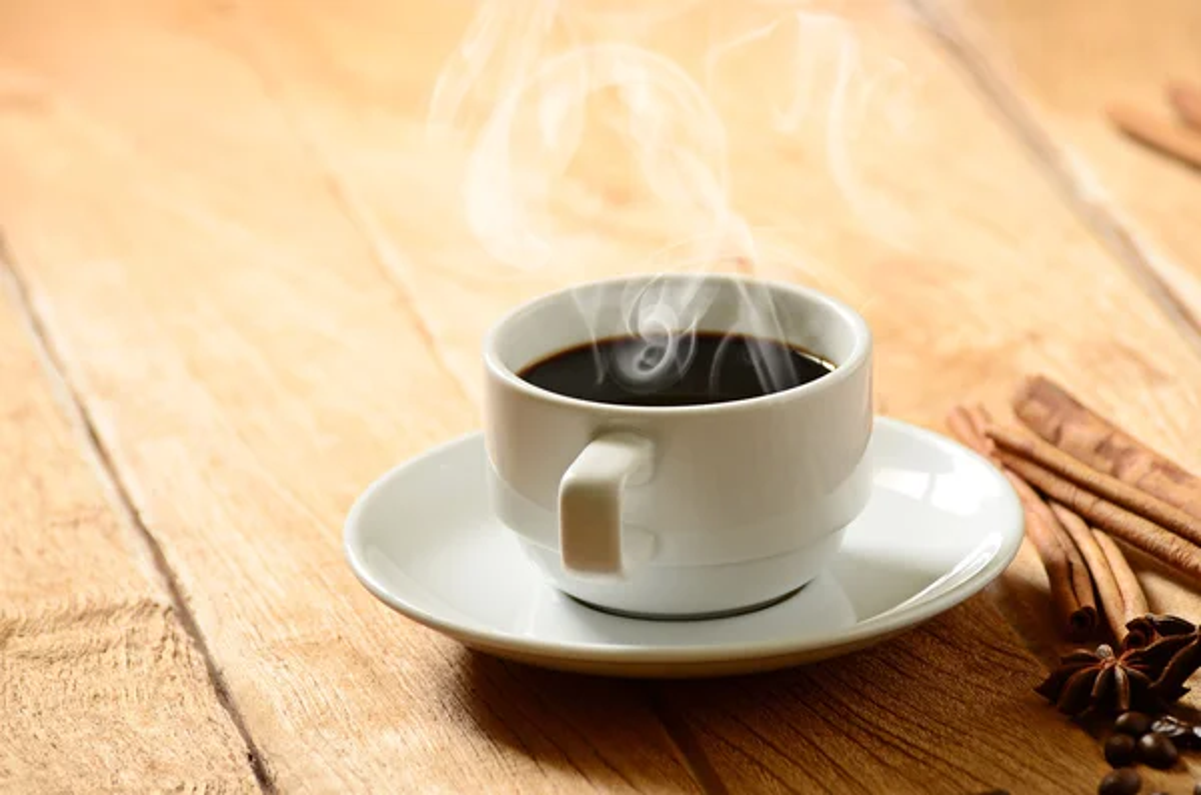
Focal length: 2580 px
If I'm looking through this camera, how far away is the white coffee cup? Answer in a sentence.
It's roughly 21.1 inches from the lens.
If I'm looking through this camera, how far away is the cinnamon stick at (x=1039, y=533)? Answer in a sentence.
It's roughly 24.2 inches from the lens.
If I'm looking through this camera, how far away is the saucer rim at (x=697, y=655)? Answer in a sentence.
It's roughly 20.3 inches from the lens.
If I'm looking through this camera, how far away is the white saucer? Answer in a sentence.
It's roughly 22.0 inches from the lens.
